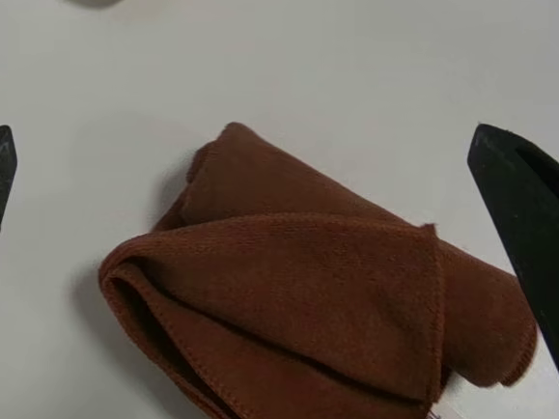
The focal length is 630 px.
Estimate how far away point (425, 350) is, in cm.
25.7
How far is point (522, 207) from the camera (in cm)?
10.1
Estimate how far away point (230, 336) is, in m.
0.27
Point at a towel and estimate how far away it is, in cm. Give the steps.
Pixel: (302, 305)
Edges: (184, 188), (429, 407)
Span in the image = √((429 - 184)² + (407 - 188)²) = 329 px
True span ≈ 14.2 cm
Depth = focal length · true span / span in the image = 630 · 14.2 / 329 = 27.2 cm
